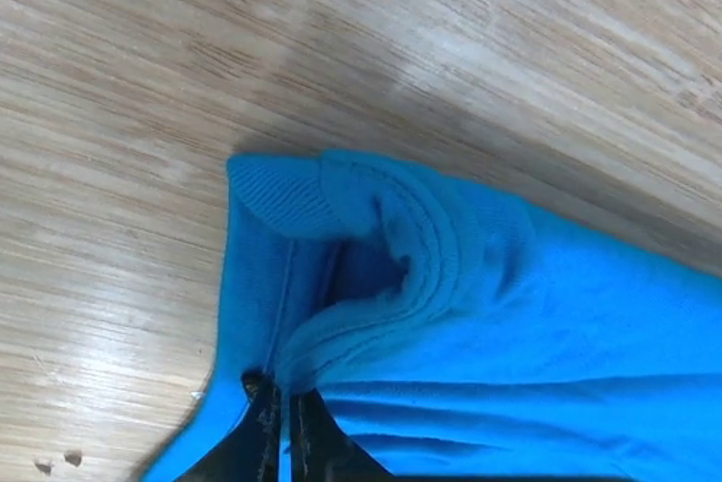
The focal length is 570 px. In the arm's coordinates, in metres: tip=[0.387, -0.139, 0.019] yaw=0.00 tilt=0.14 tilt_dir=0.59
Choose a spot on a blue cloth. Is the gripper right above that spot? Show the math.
Blue cloth: pixel (476, 333)
Where the gripper would land: (286, 373)
Gap right in the image ~ 0.049 m
Gap up in the image ~ 0.015 m
Image right, in the arm's axes = (cos(yaw), sin(yaw)) = (cos(0.00), sin(0.00)) = (1.000, 0.000)
Image up, in the arm's axes = (-sin(yaw), cos(yaw)) = (0.000, 1.000)
Move = gap right * image right + gap up * image up = 0.049 * (1.000, 0.000) + 0.015 * (0.000, 1.000) = (0.049, 0.015) m
New position = tip + move = (0.387, -0.139) + (0.049, 0.015) = (0.436, -0.124) m
Length of the move = sqrt(0.049**2 + 0.015**2) = 0.051 m
Lined up (within 0.02 m)? 0.051 >= 0.02, so no
